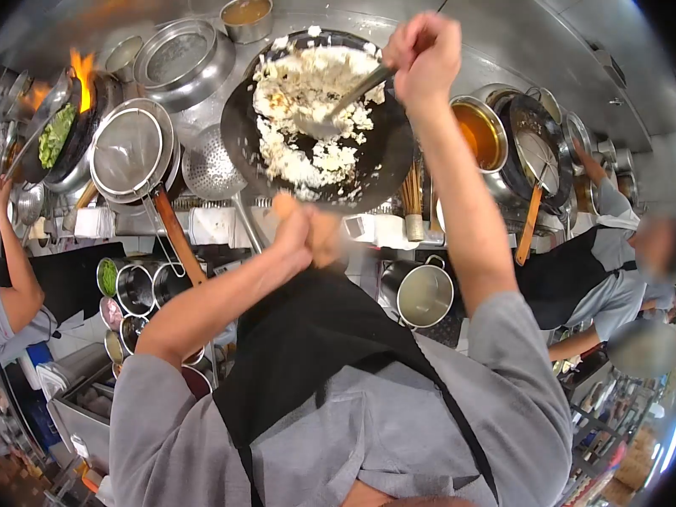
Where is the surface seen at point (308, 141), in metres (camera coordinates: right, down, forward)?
(-0.073, -0.286, 0.621)

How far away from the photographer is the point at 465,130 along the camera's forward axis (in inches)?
26.90

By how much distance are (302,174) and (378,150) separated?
20.9cm

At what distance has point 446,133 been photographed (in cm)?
24.8

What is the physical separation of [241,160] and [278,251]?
0.863 ft

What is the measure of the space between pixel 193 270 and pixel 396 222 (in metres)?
0.572

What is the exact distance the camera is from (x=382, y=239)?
77.4cm

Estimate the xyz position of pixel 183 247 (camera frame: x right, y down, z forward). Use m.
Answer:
(-0.350, -0.015, 0.514)

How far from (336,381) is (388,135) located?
0.605 meters

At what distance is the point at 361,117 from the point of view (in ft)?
2.078

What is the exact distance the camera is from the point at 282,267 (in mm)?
368

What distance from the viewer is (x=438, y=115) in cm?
23.8

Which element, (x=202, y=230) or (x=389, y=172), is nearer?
(x=389, y=172)

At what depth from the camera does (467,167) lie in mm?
262

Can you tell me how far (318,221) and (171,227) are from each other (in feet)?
1.235

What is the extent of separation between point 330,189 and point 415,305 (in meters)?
0.749

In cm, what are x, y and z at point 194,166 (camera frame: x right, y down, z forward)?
(-43.2, -26.8, 66.9)

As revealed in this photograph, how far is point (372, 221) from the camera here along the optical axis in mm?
766

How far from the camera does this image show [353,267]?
154.2 cm
